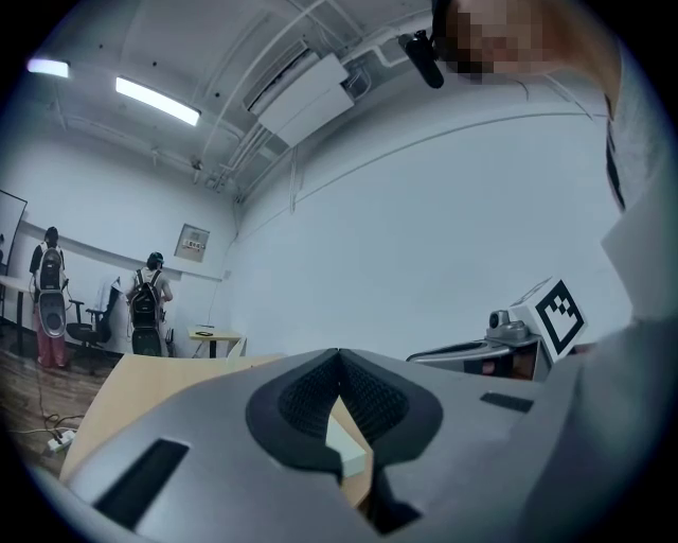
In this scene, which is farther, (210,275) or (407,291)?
(210,275)

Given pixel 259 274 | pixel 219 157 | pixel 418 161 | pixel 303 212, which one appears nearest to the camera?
pixel 418 161

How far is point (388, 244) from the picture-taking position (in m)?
0.848

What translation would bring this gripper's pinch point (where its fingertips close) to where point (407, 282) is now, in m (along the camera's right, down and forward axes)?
(0.318, 0.006, 0.627)

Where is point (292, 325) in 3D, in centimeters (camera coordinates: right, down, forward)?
(-35.5, 41.8, 116.4)

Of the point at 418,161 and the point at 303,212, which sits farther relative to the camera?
the point at 303,212

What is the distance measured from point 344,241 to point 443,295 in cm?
66.3

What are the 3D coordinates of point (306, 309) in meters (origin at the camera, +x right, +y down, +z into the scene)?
(-0.233, 0.276, 1.111)

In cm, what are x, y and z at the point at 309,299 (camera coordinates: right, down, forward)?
(-21.0, 20.7, 111.4)

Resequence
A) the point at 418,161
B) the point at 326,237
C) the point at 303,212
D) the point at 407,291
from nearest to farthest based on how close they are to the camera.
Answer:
the point at 407,291, the point at 418,161, the point at 326,237, the point at 303,212

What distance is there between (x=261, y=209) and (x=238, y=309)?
1.495 meters

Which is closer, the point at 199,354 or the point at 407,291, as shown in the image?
the point at 407,291

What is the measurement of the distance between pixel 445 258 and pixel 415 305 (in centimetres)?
25.8

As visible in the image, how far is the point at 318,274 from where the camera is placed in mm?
1121

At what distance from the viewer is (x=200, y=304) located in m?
2.130

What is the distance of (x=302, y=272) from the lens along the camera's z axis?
123.7cm

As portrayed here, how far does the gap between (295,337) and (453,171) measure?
1.483 m

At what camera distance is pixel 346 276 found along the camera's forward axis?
0.966m

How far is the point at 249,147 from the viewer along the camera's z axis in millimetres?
1771

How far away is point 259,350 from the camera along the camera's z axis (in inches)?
55.28

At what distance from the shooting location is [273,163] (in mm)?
2027

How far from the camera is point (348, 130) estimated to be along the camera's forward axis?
142.0 centimetres

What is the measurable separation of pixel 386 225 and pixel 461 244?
0.410 meters

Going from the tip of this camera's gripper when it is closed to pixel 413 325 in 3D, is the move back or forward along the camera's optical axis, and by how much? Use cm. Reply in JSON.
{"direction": "forward", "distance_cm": 56.1}

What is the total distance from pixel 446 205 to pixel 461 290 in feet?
1.405

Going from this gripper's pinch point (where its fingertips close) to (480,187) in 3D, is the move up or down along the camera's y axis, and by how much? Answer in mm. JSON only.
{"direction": "up", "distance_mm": 468}

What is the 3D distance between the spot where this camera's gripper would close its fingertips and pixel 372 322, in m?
0.734
